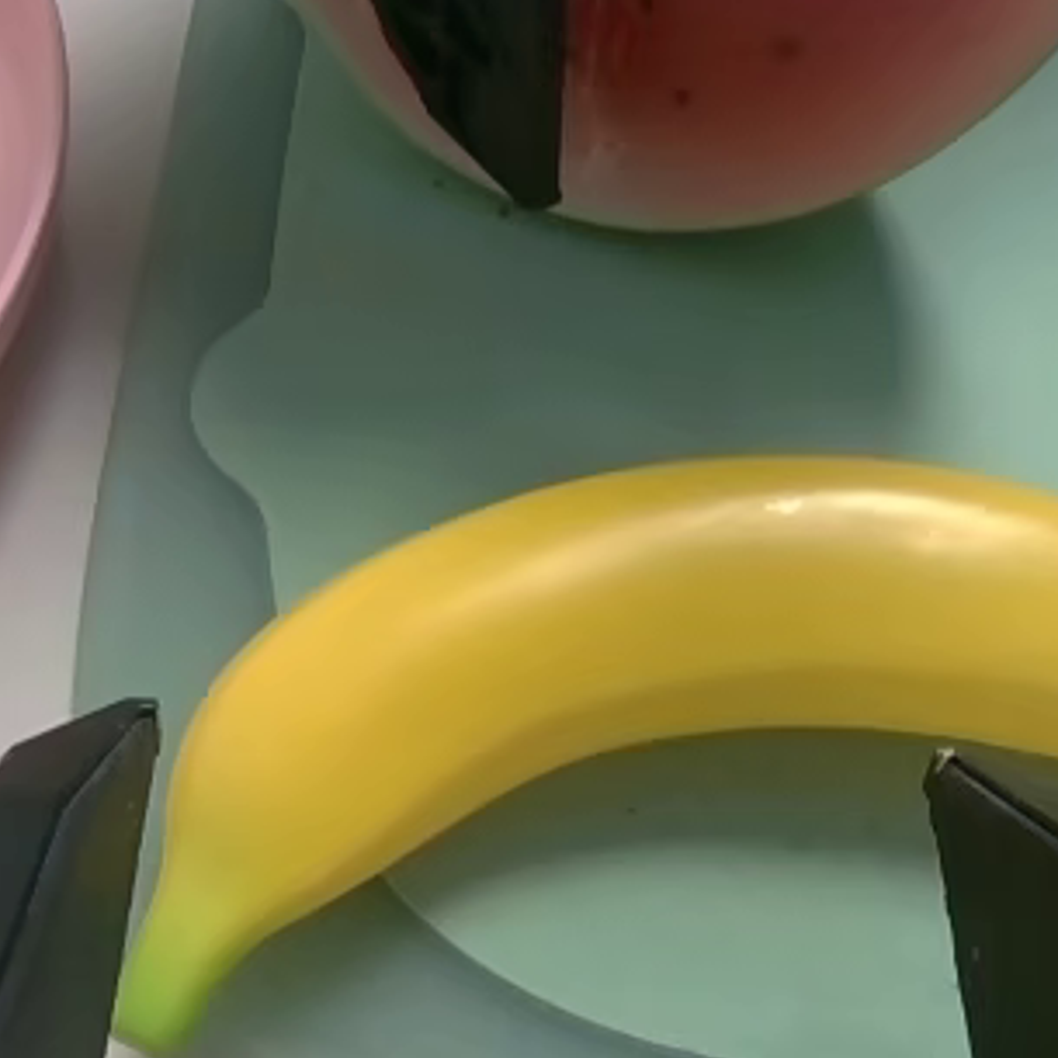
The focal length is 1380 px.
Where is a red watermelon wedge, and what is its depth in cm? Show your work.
Pixel: (643, 46)
Endpoints: (334, 46), (1056, 46)
Size in the image = 1056 - 334 = 722 px
Real size ≈ 10.6 cm
Depth = focal length · real size / size in the image = 1380 · 10.6 / 722 = 20.3 cm
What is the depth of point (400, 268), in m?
0.235
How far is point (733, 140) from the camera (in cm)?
20.3
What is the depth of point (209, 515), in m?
0.220
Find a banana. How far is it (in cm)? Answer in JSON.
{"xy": [581, 619], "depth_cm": 17.7}
